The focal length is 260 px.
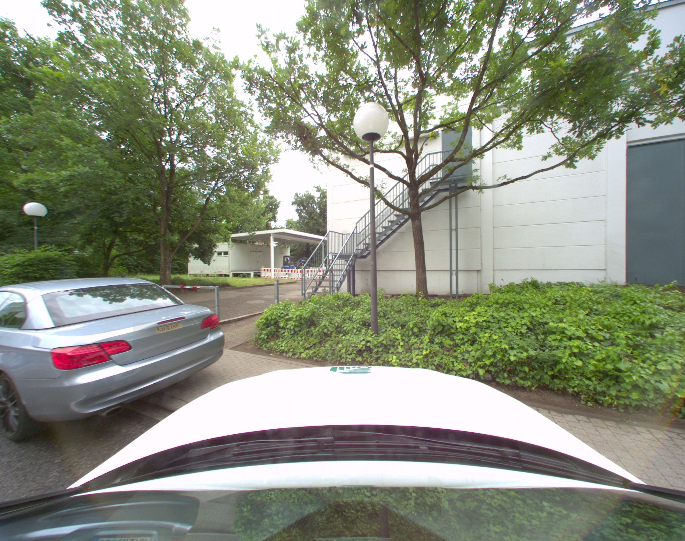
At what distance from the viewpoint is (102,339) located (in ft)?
7.49

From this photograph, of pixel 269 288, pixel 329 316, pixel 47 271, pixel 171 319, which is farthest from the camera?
pixel 269 288

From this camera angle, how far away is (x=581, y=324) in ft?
10.5

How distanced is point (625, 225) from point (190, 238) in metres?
18.9

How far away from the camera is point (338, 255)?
407 inches

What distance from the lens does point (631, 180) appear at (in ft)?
25.2

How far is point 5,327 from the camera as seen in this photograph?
2.68m

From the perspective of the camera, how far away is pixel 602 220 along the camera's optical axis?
7.93 meters

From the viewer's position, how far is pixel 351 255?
9641 millimetres

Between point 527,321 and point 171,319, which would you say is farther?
point 527,321

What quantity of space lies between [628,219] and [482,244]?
12.9 ft

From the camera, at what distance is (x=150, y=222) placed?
12263 mm

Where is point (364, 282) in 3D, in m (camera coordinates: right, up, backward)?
(0.77, -0.59, -11.15)

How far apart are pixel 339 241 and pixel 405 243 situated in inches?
116

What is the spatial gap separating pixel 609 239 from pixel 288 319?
9.76 metres

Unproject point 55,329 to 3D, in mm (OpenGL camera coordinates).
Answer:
(-2783, -570, -2440)

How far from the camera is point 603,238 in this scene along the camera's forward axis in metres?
7.93

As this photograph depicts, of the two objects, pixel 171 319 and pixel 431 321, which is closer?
pixel 171 319

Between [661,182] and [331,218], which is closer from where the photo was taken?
[661,182]

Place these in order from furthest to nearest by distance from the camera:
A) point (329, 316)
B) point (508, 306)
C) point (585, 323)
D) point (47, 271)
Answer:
1. point (47, 271)
2. point (329, 316)
3. point (508, 306)
4. point (585, 323)

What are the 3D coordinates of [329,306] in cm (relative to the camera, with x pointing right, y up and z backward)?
(-39, -84, -576)

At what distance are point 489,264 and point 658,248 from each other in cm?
434

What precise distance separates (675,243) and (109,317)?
12787mm
